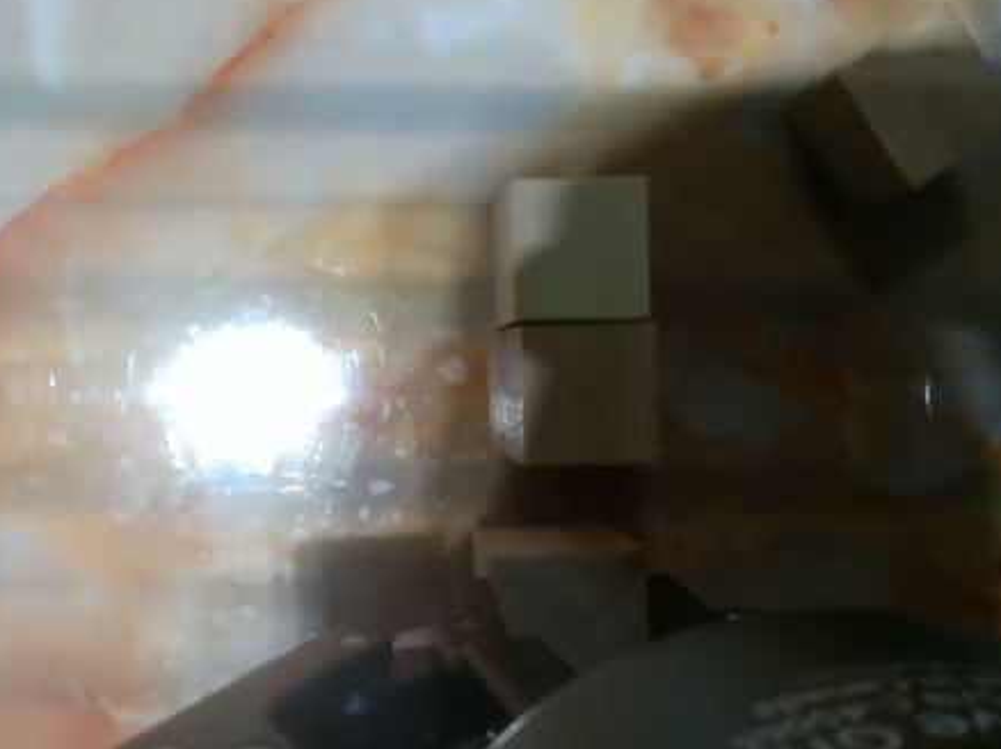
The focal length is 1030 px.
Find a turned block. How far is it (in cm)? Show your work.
Position in the image: (913, 108)
Edges: (868, 54), (941, 173)
Span in pixels = sqrt((941 - 868)**2 + (173 - 54)**2) = 140 px
Actual span ~ 3.0 cm
Depth = focal length * actual span / span in pixels = 1030 * 3.0 / 140 = 22.1 cm
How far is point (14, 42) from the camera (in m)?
0.246
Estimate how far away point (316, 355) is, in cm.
24.7
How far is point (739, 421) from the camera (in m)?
0.249
